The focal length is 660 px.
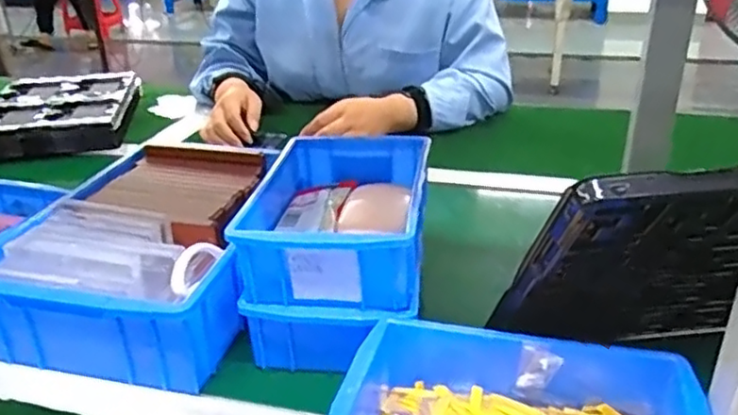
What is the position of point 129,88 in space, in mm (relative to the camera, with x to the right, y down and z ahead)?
(-405, -202, 1097)

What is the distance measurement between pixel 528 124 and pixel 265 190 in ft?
1.98

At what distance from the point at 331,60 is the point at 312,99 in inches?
3.05

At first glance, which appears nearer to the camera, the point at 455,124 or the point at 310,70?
the point at 455,124

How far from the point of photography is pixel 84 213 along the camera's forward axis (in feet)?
1.88

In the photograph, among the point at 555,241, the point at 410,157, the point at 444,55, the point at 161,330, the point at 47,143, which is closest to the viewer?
the point at 555,241

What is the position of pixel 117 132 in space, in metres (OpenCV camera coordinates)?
(-0.365, -0.109, 0.943)

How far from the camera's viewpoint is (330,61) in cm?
106.7

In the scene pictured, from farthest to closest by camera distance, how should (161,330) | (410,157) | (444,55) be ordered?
(444,55), (410,157), (161,330)

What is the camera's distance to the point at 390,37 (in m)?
1.04

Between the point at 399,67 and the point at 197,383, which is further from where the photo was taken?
the point at 399,67

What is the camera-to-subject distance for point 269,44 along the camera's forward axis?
3.542 ft

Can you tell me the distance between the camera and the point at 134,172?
662 mm

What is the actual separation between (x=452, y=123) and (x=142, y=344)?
60.1 centimetres

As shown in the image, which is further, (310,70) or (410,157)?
(310,70)

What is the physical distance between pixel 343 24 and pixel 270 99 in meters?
0.17

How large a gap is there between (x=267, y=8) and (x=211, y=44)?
0.421ft

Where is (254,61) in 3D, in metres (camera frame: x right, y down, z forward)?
(-0.202, -0.257, 1.145)

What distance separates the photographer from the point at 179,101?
1.17 metres

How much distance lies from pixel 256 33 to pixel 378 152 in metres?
0.58

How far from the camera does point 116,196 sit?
0.63m

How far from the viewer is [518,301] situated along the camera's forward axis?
16.31 inches

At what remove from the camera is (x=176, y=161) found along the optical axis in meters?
0.67
